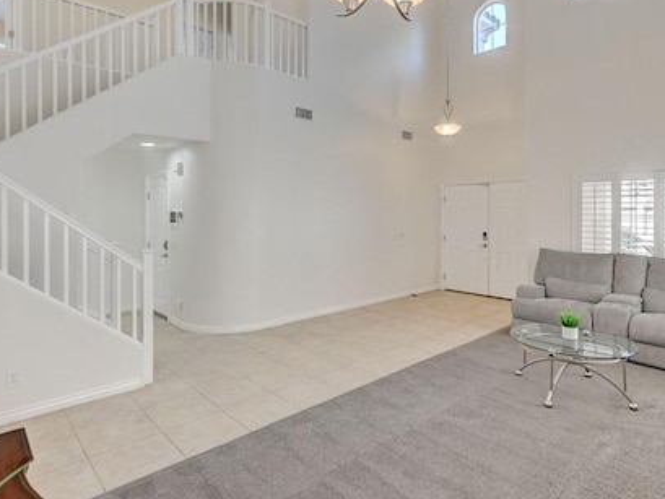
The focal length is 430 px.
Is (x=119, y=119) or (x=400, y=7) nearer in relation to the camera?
(x=400, y=7)

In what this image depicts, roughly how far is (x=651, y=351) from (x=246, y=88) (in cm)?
520

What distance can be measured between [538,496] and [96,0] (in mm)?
8674

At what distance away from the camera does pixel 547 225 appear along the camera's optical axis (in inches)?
224

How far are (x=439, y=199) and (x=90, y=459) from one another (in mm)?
6855

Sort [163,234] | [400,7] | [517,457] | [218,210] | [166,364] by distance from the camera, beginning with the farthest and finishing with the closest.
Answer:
[163,234] > [218,210] > [166,364] > [400,7] > [517,457]

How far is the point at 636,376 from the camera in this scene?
3943 mm

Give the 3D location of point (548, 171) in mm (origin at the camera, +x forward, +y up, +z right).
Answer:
(5630, 1061, 2896)

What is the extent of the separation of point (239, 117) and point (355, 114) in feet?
6.73

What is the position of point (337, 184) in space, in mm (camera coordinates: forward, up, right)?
(6394, 998, 78)

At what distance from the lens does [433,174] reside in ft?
26.4

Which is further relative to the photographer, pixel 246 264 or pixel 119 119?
pixel 246 264

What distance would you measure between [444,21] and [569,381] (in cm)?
674

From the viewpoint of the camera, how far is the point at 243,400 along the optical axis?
11.7 feet

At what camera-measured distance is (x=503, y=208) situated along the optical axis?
7.35 m

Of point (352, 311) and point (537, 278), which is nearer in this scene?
point (537, 278)

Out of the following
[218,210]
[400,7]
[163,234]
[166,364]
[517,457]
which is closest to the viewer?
[517,457]

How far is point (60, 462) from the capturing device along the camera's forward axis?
2740 millimetres

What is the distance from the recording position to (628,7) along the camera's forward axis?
483cm

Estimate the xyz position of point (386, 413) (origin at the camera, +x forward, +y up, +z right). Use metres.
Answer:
(3.28, -1.21, 0.40)

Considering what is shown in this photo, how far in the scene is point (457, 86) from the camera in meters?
7.73

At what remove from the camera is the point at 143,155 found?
22.0ft

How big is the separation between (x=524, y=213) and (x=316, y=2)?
15.3 feet
